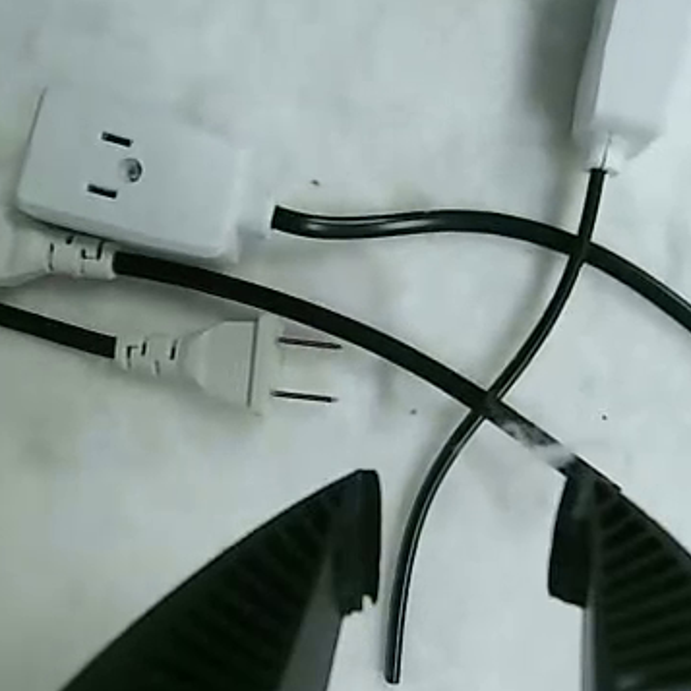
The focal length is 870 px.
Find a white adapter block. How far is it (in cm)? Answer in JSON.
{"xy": [120, 173], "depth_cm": 19.2}
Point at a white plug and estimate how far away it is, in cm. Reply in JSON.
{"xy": [233, 360], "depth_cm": 19.9}
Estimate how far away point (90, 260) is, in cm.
20.0
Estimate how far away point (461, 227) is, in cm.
20.9
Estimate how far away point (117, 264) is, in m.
0.20
